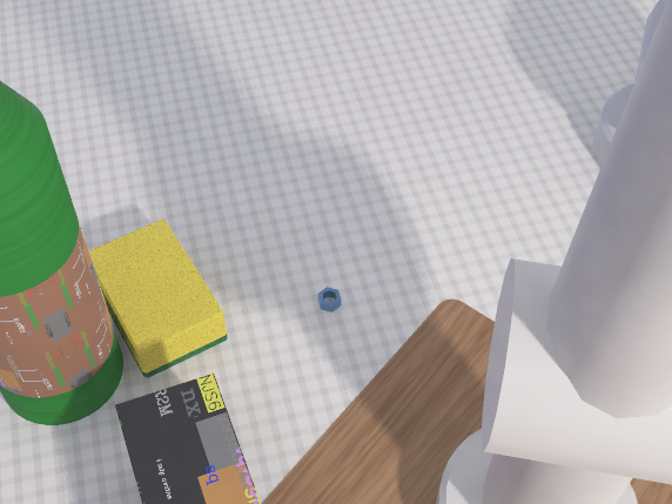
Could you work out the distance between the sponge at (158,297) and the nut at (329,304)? Best guess: 12.8 cm.
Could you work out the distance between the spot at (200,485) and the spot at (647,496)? Best guess: 29.8 cm.
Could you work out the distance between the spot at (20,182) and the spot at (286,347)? Best guess: 26.8 cm.
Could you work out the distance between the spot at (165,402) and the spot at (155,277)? Best guess: 13.9 cm.
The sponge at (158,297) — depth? I'd estimate 65.9 cm.
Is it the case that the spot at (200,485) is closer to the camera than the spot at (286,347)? Yes
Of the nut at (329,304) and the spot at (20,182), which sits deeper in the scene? That's the nut at (329,304).
